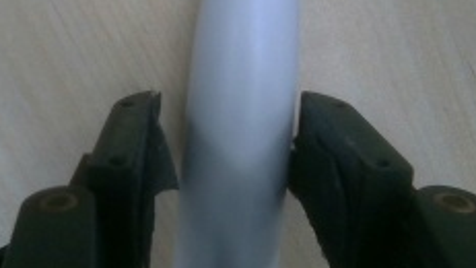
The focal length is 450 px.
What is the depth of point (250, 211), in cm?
9.0
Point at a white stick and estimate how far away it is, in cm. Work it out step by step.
Position in the image: (244, 64)
Edges: (190, 93), (293, 102)
Size in the image = √((293 − 190)² + (102 − 93)²) = 103 px
Physical size ≈ 2.1 cm
Depth = focal length × physical size ÷ size in the image = 450 × 2.1 ÷ 103 = 9.2 cm
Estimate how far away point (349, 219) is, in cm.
7.3
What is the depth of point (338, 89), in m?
0.121
